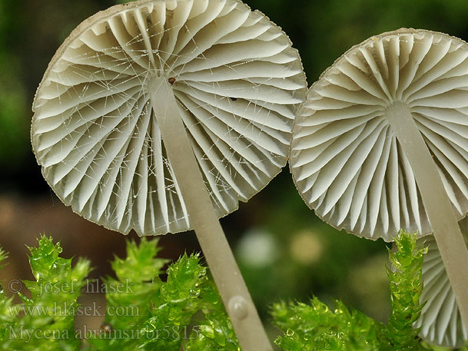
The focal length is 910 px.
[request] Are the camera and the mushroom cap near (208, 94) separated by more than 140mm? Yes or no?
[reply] No.
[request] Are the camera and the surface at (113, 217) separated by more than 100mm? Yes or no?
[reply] No.
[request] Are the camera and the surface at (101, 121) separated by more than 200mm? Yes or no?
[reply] No.
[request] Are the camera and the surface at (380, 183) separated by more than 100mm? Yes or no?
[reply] No.
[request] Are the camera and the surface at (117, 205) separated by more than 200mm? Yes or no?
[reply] No.
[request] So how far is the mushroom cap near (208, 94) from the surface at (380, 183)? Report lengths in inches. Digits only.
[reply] 0.7
